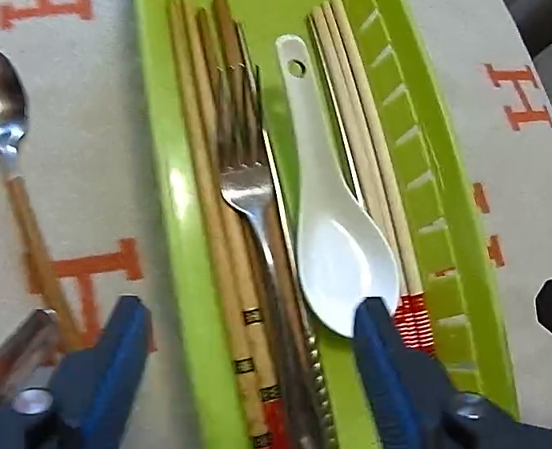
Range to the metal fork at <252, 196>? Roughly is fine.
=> About 0.19 metres
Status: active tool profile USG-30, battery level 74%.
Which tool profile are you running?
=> USG-30
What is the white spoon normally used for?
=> Eating soup
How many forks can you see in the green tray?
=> There is one fork in the green tray.
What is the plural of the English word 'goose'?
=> Geese
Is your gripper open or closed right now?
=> It is open
